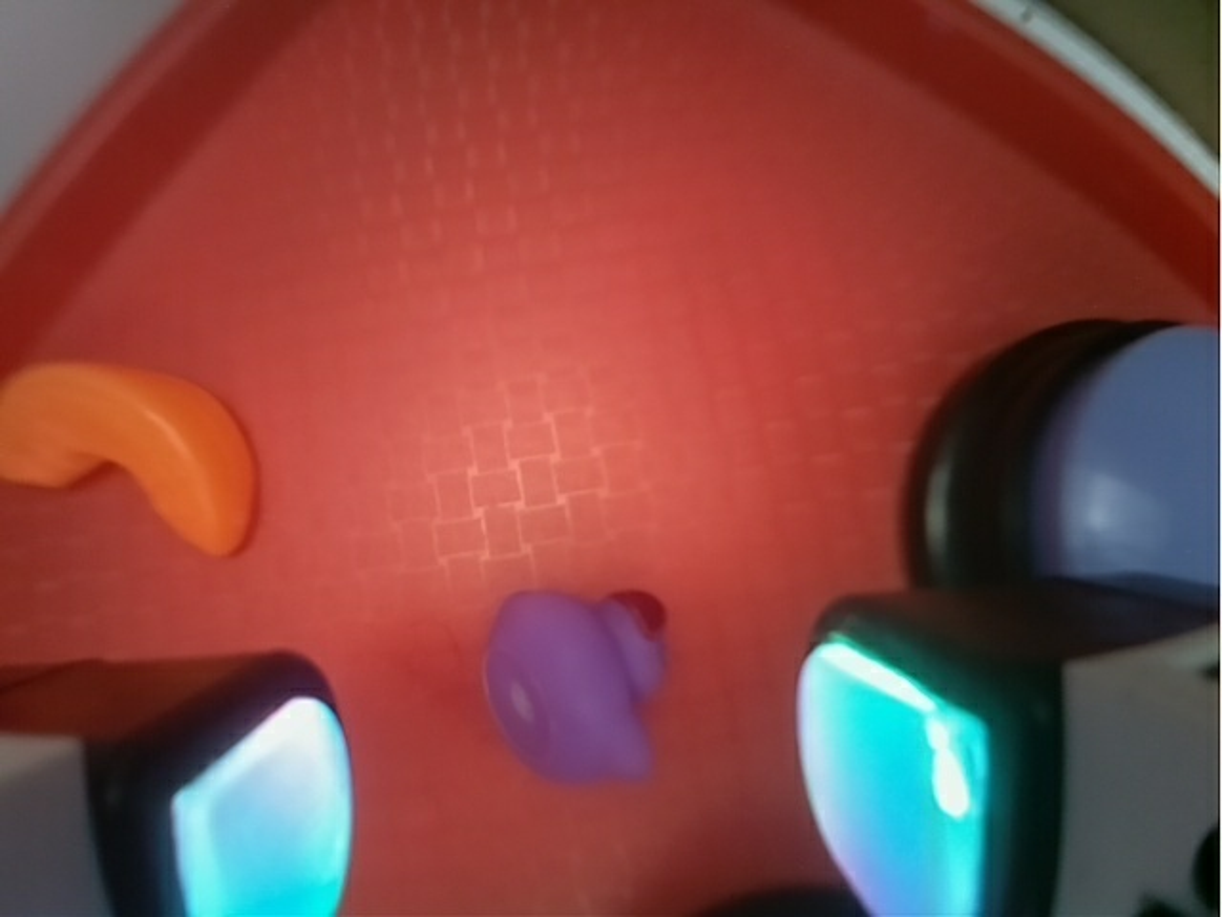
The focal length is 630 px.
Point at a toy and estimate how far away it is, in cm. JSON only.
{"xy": [573, 684], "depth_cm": 9.5}
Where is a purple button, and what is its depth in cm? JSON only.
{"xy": [1127, 478], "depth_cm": 9.0}
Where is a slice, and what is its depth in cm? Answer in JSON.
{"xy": [146, 449], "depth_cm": 11.6}
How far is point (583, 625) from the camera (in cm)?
9.8
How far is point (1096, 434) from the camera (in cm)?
9.2
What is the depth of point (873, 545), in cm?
12.5
